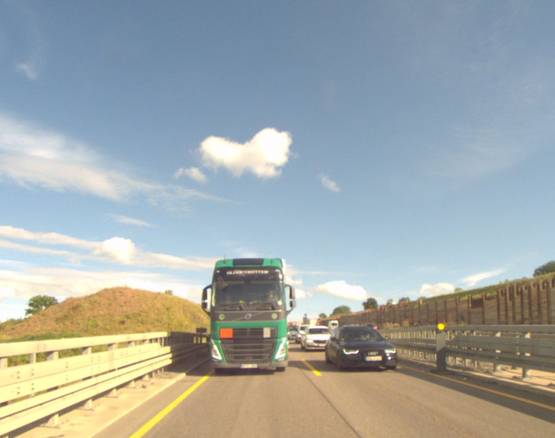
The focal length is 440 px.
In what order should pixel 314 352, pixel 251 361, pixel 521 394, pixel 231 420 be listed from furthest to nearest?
pixel 314 352 → pixel 251 361 → pixel 521 394 → pixel 231 420

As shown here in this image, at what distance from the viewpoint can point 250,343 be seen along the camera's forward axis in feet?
42.1

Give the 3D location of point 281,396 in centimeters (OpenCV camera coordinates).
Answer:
(9, 400, 942)

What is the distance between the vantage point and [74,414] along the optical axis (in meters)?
7.28

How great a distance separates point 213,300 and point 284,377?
3.23 meters

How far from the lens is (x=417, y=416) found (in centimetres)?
711

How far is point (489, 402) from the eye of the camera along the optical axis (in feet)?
27.2

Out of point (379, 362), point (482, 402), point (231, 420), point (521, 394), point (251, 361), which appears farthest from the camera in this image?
point (379, 362)

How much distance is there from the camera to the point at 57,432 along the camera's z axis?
5.96m

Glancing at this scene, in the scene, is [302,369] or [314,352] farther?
[314,352]

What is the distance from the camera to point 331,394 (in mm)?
9443

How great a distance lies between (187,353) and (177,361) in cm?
189

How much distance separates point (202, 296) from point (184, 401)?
485 centimetres

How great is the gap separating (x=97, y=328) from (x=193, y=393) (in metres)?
74.8

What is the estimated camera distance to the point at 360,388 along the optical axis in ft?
33.8

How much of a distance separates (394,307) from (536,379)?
6630 centimetres

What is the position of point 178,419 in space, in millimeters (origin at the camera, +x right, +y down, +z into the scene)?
(-1793, 3535, 7242)

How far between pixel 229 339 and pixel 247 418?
5.70 m

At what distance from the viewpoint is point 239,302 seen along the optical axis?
49.4ft

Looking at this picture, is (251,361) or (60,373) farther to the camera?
(251,361)

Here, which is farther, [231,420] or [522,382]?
[522,382]

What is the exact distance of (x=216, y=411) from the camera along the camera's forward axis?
7.82m

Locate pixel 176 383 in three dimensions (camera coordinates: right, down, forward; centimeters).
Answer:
(-287, 453, 1154)
